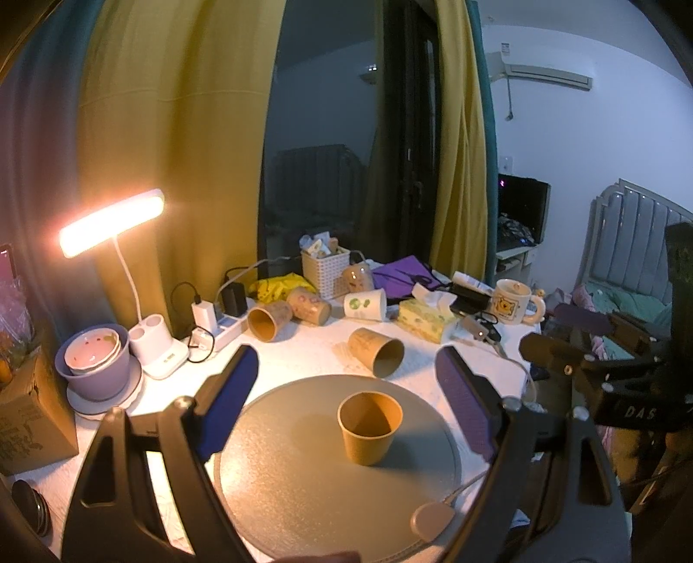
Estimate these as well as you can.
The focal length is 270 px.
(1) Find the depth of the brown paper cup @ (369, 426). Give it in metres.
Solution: Looks like 0.306 metres.
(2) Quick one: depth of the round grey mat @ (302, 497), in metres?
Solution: Looks like 0.222 metres.
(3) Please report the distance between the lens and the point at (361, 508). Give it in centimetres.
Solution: Approximately 21.1 centimetres.
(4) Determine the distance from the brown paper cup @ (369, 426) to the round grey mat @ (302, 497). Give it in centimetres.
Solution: Approximately 12.8 centimetres.
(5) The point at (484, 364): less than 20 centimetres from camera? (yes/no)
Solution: no
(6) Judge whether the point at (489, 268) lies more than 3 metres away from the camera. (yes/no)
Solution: no
